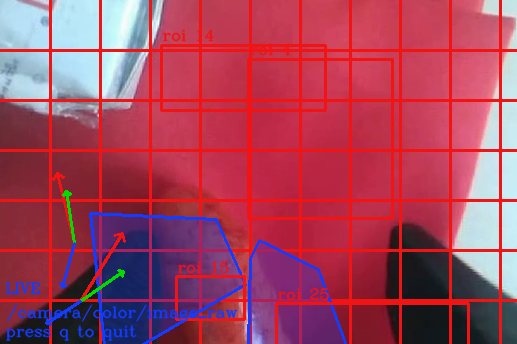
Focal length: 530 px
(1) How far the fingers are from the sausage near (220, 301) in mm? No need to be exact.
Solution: roughly 31 mm
